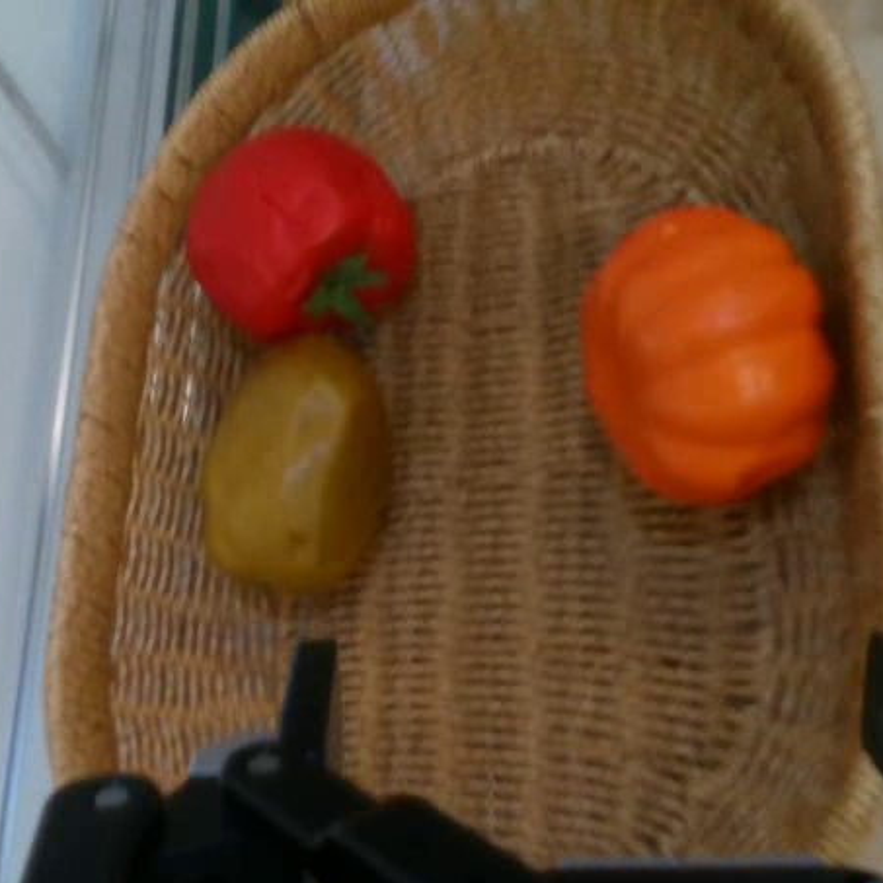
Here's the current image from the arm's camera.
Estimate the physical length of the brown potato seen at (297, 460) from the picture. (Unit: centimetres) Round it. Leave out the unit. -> 9
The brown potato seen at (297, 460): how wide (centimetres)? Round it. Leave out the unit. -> 6
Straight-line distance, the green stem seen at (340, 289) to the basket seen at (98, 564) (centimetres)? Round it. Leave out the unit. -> 13
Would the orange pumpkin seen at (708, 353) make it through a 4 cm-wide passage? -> Nope
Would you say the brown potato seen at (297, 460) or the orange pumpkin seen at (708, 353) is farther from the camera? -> brown potato
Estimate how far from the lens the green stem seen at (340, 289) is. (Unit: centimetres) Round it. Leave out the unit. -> 42
